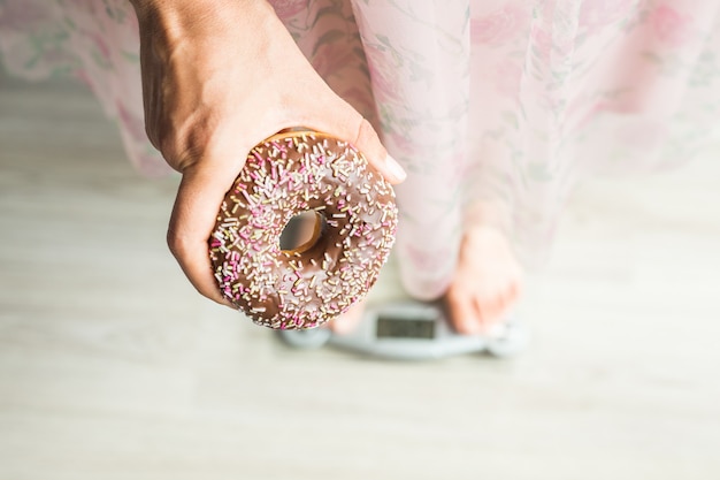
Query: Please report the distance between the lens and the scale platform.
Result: 1.39 meters
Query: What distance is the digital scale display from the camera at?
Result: 1.40 meters
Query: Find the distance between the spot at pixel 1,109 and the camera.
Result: 1.54 meters
